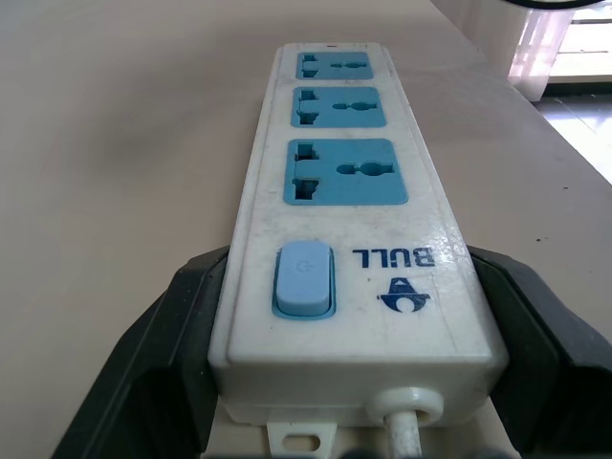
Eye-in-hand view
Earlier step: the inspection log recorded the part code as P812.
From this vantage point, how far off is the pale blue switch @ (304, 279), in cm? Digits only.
7.6
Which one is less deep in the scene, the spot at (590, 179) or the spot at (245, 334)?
spot at (245, 334)
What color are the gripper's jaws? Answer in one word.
Black
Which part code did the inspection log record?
The part code P812
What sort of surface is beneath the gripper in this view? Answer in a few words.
A plain, light-colored flat surface
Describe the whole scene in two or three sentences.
A white power strip with blue socket panels and a pale blue switch lies on a plain, light-colored surface, with dark gripper jaws on either side of its near end. The BULL name and a small logo appear upside down beside the switch. A bright area with a pale curtain is visible in the upper right corner.
